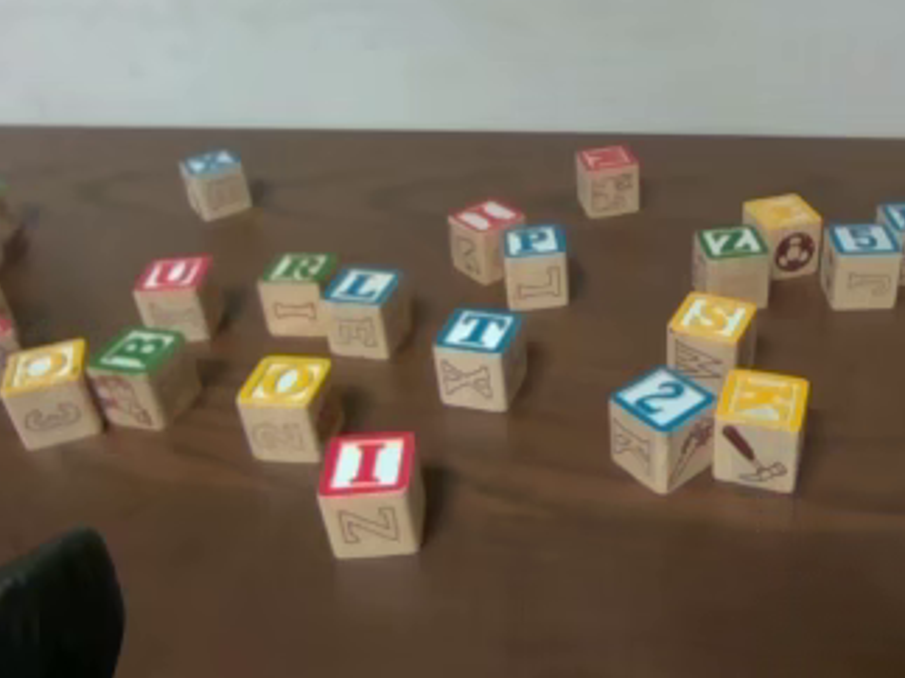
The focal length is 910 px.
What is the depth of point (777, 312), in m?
0.425
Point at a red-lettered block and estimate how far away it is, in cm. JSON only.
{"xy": [175, 287], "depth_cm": 41.5}
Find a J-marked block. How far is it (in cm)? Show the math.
Position in the image: (662, 410)
Endpoints: (661, 368), (661, 491)
Apparent size = 491 - 368 = 123 px
Actual size: about 4.5 cm
Depth = focal length * actual size / apparent size = 910 * 4.5 / 123 = 33.3 cm
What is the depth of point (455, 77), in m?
0.622
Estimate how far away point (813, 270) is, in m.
0.441
